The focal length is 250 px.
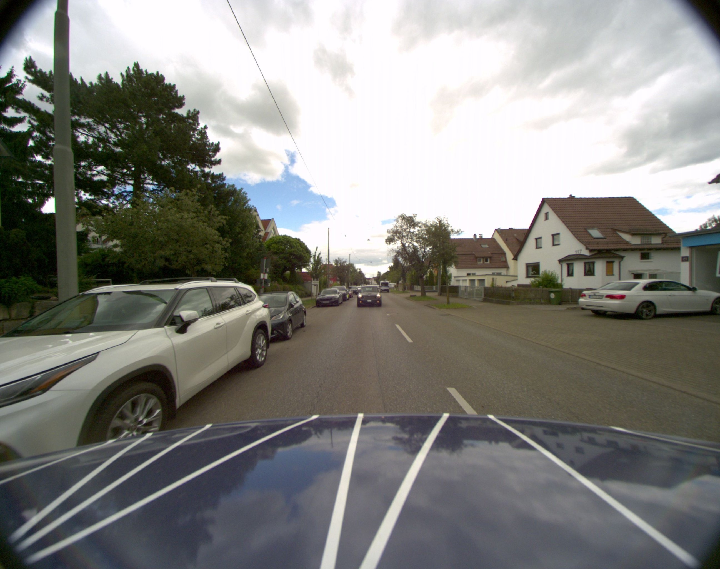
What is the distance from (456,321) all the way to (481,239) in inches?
1750

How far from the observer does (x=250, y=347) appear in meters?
4.73

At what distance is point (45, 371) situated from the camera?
1.95m

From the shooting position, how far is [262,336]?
5.37 metres

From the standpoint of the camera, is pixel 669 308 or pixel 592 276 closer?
pixel 669 308

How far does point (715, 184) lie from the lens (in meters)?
11.2

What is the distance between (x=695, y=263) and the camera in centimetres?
1081

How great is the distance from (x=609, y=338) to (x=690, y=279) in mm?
8186

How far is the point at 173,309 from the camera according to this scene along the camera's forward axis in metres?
3.19

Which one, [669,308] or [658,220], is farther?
[658,220]

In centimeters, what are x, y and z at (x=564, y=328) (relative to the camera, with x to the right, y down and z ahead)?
(693, 142, 863)

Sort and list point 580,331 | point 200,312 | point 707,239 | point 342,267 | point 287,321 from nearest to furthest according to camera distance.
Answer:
point 200,312 < point 287,321 < point 580,331 < point 707,239 < point 342,267

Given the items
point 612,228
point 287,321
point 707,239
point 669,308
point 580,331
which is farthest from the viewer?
point 612,228

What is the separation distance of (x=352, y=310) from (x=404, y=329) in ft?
26.2

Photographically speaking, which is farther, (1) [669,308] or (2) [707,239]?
(2) [707,239]

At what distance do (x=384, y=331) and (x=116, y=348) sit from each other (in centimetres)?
747

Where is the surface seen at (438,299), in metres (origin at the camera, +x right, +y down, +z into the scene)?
(7.91, 1.20, 25.98)

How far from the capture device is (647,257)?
72.2 feet

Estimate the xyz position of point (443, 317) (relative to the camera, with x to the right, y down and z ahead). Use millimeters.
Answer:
(4344, 1591, 13391)

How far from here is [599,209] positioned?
79.1 feet

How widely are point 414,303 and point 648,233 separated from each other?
20.2m

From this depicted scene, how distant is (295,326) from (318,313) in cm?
746

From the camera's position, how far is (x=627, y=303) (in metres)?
8.80
